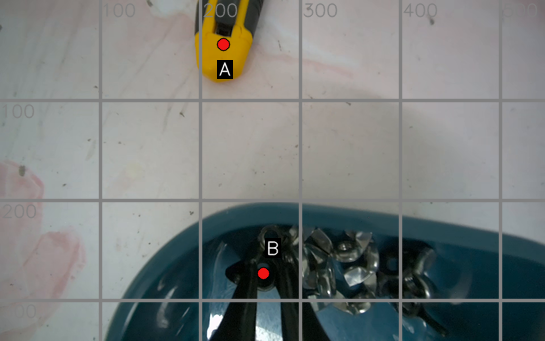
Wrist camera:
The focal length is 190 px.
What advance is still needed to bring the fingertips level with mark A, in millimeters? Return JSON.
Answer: {"result_mm": 58}
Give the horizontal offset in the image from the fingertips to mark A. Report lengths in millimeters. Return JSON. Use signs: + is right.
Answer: {"right_mm": -25}
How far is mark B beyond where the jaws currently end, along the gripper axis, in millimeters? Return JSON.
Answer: {"result_mm": 8}
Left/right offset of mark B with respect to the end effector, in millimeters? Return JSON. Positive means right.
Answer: {"right_mm": -3}
